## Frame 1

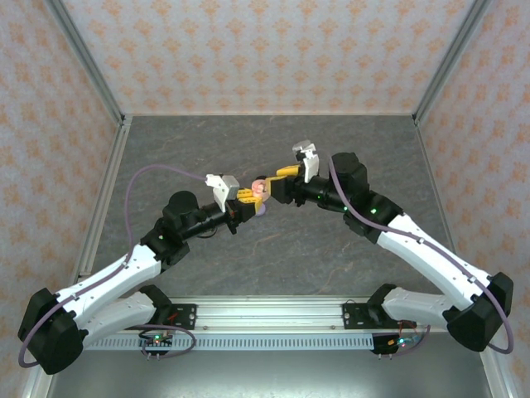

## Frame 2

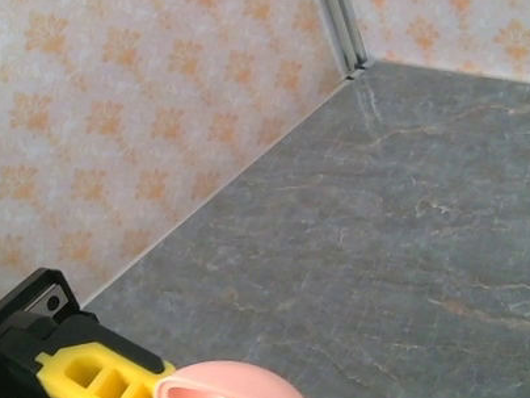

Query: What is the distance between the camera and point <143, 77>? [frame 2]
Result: ~28 in
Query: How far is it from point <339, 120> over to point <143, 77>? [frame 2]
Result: ~11 in
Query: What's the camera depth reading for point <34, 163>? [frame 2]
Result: ~26 in
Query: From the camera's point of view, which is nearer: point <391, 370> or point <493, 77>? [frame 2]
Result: Point <391, 370>
